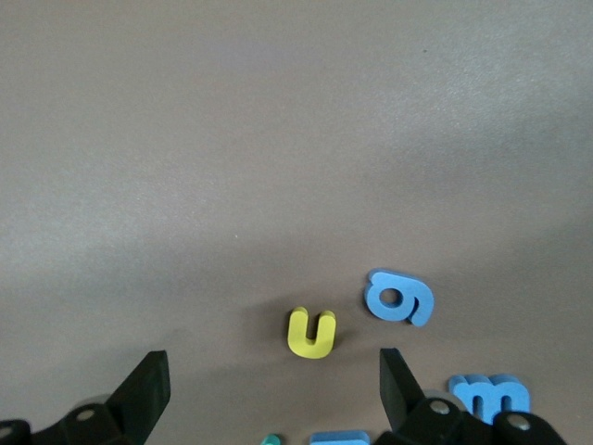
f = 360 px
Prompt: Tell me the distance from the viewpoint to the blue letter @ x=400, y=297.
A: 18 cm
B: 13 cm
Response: A

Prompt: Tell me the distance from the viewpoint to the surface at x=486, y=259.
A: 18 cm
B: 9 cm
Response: A

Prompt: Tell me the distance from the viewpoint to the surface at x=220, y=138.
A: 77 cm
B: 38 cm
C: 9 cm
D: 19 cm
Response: D

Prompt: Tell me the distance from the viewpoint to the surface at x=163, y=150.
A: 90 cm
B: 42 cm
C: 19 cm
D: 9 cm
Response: C

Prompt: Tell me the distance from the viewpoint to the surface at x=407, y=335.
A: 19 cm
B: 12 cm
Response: A

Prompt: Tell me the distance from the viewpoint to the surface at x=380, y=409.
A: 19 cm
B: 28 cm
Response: A

